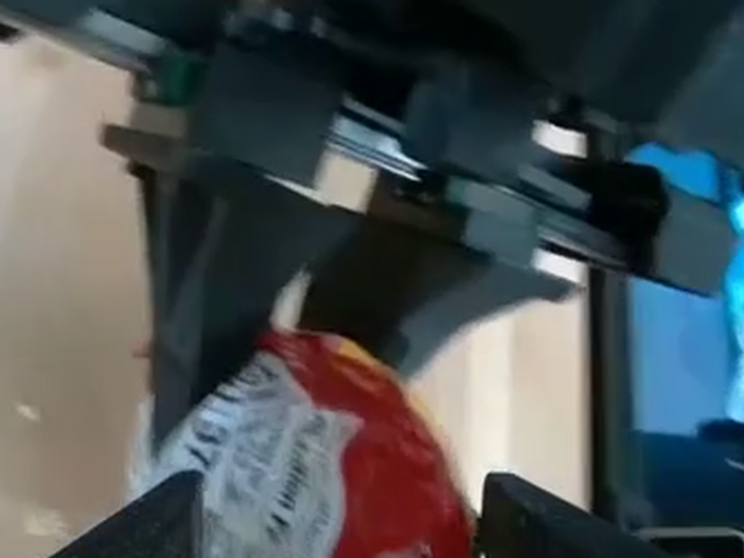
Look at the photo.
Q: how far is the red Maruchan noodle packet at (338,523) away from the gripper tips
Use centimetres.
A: 0.8 cm
